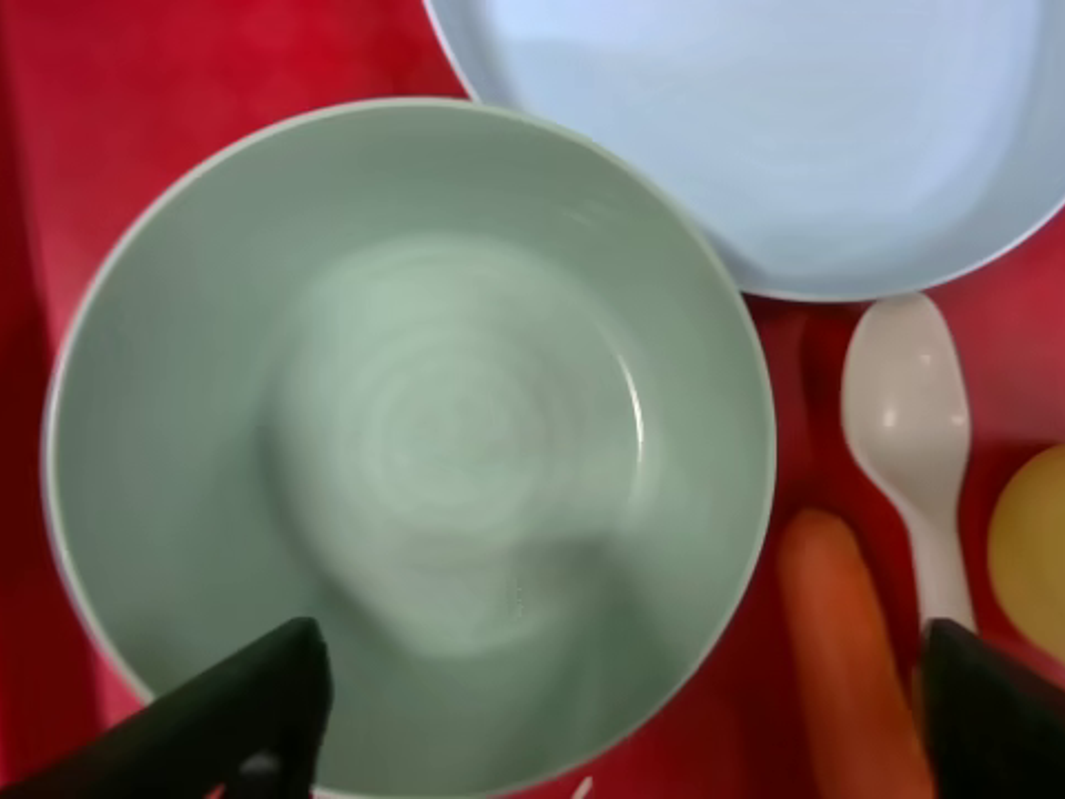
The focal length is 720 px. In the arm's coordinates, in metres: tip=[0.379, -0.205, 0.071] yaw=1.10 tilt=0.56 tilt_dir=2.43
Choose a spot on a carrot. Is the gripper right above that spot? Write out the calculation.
Carrot: pixel (866, 751)
Going straight down, the gripper lands at: (575, 574)
Error right in the image ~ 0.064 m
Error up in the image ~ -0.037 m
Image right, in the arm's axes = (cos(yaw), sin(yaw)) = (cos(1.10), sin(1.10)) = (0.454, 0.891)
Image up, in the arm's axes = (-sin(yaw), cos(yaw)) = (-0.891, 0.454)
Move = error right * image right + error up * image up = 0.064 * (0.454, 0.891) + (-0.037) * (-0.891, 0.454) = (0.062, 0.040) m
New position = tip + move = (0.379, -0.205) + (0.062, 0.040) = (0.441, -0.165) m
Length of the move = sqrt(0.062**2 + 0.040**2) = 0.074 m
Lined up (within 0.02 m)? 0.074 >= 0.02, so no
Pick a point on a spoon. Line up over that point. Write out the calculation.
Spoon: pixel (901, 385)
Going straight down, the gripper lands at: (575, 574)
Error right in the image ~ 0.079 m
Error up in the image ~ 0.046 m
Image right, in the arm's axes = (cos(yaw), sin(yaw)) = (cos(1.10), sin(1.10)) = (0.454, 0.891)
Image up, in the arm's axes = (-sin(yaw), cos(yaw)) = (-0.891, 0.454)
Move = error right * image right + error up * image up = 0.079 * (0.454, 0.891) + 0.046 * (-0.891, 0.454) = (-0.005, 0.091) m
New position = tip + move = (0.379, -0.205) + (-0.005, 0.091) = (0.374, -0.114) m
Length of the move = sqrt((-0.005)**2 + 0.091**2) = 0.091 m
Lined up before the move (within 0.02 m)? 0.091 >= 0.02, so no
